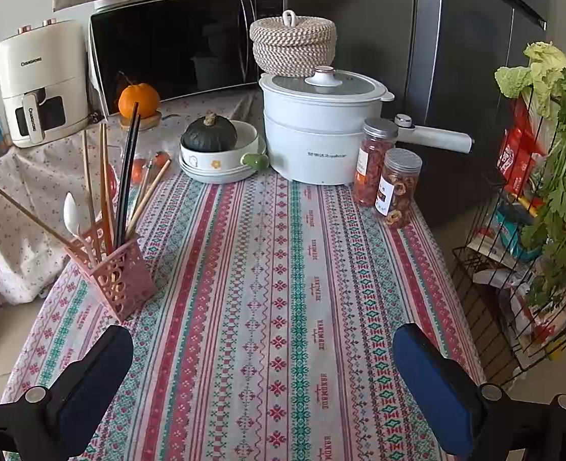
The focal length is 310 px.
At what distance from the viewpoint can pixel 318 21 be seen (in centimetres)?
51.2

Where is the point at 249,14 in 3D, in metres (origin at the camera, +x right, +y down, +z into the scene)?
(-0.068, -0.491, 0.586)

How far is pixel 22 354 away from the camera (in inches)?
10.97

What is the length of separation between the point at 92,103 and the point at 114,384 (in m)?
0.774

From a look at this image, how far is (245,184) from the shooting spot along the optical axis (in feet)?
1.884

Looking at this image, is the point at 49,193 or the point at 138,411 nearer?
the point at 138,411

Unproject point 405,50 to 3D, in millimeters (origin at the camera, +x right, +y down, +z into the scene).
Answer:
(278, -399, 575)

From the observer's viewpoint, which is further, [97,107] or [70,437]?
[97,107]

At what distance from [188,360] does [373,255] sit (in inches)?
11.46

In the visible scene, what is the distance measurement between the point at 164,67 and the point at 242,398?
2.124 ft

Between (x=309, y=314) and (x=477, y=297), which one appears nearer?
(x=309, y=314)

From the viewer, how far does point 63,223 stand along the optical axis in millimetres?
674

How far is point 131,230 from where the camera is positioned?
310mm

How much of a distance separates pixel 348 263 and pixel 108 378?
0.383 m

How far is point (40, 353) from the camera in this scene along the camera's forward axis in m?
0.289

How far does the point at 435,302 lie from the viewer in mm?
369

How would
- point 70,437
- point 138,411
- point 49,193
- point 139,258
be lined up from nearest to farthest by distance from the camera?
point 70,437, point 138,411, point 139,258, point 49,193

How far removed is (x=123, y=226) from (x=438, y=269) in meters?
0.418

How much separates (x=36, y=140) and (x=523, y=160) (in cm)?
91.6

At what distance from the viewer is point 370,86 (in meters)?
0.519

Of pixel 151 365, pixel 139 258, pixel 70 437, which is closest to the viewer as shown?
pixel 70 437

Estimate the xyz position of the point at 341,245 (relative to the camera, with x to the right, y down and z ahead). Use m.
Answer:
(0.088, 0.022, 0.459)

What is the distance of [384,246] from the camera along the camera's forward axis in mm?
457
